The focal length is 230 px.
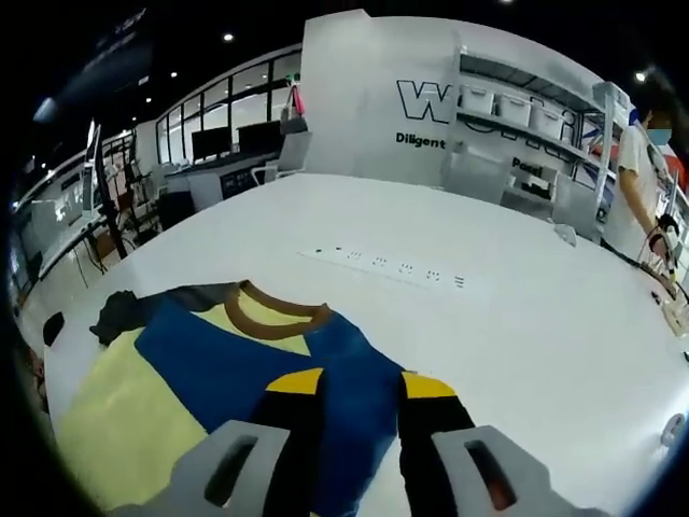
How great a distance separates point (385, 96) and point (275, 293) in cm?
252.6

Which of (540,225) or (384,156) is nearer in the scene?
(540,225)

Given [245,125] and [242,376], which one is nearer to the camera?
[242,376]

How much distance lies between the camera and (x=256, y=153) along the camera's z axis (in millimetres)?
2155

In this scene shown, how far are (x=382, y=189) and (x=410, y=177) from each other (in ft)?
5.956

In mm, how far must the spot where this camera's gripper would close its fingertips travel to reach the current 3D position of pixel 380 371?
74

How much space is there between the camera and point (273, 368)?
184 mm

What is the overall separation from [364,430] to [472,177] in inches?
70.77

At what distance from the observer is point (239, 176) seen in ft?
6.048

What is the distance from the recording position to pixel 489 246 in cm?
42.5

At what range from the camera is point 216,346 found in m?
0.195

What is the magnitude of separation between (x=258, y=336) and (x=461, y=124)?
8.282 feet

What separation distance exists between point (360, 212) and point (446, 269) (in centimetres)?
26.9

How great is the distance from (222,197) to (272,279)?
1.940 m

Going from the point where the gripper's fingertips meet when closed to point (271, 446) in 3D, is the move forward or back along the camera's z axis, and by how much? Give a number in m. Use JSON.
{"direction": "back", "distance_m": 0.079}

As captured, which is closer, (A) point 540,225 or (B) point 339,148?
(A) point 540,225

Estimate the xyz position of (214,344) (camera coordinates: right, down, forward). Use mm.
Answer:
(-150, 78, 196)

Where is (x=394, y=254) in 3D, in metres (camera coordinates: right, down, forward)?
(0.061, -0.025, 0.371)

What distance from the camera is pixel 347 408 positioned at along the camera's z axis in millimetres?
156

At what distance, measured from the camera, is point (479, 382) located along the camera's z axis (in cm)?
17.9

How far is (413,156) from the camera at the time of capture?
2188mm

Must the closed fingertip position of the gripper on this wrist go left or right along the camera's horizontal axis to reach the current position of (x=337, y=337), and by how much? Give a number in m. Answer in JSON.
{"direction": "left", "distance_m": 0.031}

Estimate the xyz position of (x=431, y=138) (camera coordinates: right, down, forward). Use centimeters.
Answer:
(77.4, -139.0, 202.5)

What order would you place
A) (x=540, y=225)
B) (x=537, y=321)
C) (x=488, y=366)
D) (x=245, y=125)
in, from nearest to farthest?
(x=488, y=366), (x=537, y=321), (x=540, y=225), (x=245, y=125)

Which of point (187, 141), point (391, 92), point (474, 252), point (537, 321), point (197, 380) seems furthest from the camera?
point (187, 141)

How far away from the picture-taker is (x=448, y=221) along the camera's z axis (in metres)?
0.522

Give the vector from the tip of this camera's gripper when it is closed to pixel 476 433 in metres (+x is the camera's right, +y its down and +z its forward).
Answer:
(0.027, -0.002, -0.075)
